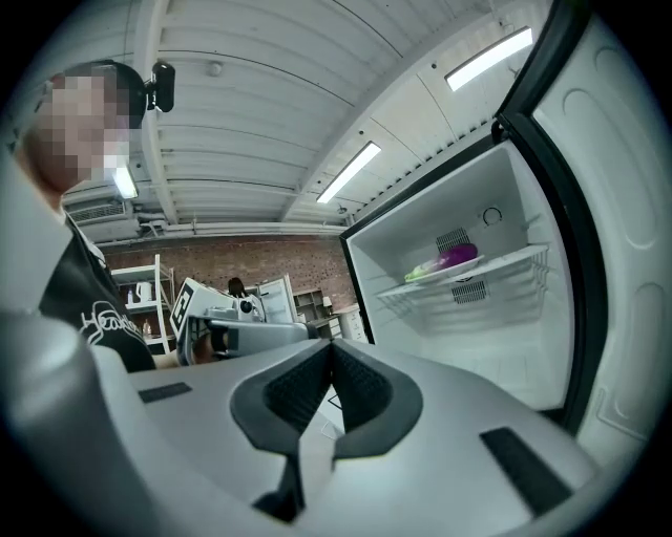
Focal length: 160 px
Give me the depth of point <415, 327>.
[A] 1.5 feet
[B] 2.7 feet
[A] 1.5 feet
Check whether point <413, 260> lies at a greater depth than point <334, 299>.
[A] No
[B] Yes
[A] No
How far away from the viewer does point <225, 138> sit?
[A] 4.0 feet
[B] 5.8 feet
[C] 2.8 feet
[A] 4.0 feet
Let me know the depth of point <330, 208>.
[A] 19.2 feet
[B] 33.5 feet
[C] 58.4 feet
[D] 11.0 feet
[D] 11.0 feet
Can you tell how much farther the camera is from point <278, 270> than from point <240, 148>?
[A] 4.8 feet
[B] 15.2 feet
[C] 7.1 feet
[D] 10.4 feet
[A] 4.8 feet
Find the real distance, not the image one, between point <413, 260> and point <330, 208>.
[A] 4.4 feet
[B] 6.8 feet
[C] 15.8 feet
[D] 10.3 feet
[D] 10.3 feet
